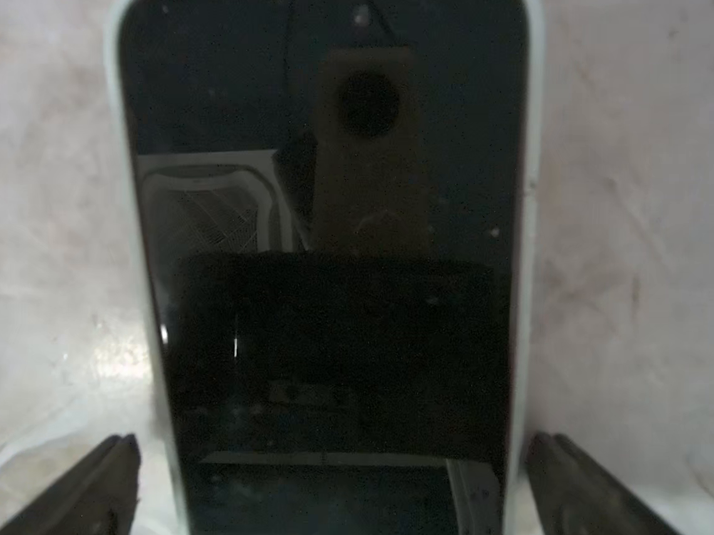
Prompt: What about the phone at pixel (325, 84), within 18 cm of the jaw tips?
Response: Yes.

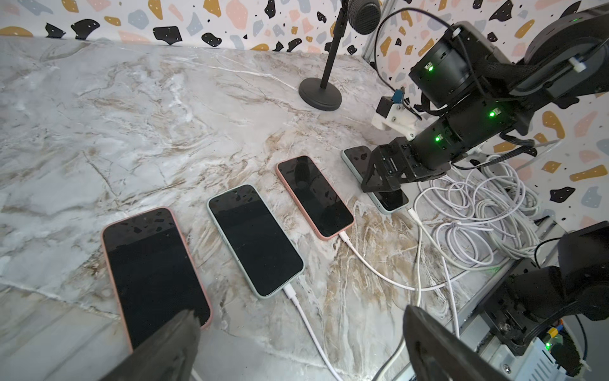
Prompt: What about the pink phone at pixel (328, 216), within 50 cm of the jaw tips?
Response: Yes.

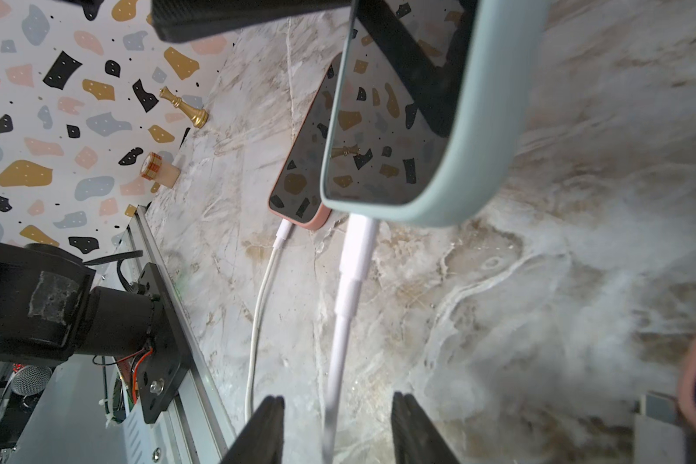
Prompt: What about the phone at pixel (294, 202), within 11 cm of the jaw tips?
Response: No.

